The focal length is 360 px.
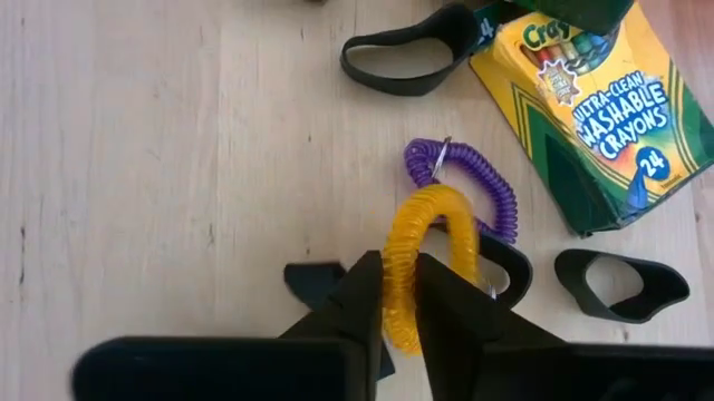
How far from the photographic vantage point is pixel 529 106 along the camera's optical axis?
0.516 feet

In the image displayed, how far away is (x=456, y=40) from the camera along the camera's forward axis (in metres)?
0.166

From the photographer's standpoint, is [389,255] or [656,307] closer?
[389,255]

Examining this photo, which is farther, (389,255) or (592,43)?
(592,43)

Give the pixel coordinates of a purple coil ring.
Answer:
[474,183]

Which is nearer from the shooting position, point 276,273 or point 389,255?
point 389,255

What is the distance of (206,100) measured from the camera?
147 millimetres

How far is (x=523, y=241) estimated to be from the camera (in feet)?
0.559

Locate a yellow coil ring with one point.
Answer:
[430, 241]

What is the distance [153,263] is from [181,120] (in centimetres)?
5.7

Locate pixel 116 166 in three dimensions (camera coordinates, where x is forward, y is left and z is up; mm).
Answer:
(138, 94, 14)

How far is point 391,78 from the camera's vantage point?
0.155m

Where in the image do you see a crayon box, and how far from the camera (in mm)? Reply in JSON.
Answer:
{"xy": [604, 106], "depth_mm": 156}

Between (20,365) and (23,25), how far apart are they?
125mm

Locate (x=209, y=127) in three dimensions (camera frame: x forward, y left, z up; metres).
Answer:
(0.146, 0.061, 0.031)

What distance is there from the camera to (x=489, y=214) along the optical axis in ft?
0.549

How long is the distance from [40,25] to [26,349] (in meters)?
0.121

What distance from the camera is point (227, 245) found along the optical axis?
14.3cm

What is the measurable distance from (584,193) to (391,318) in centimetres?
10.8

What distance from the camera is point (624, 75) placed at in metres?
0.159
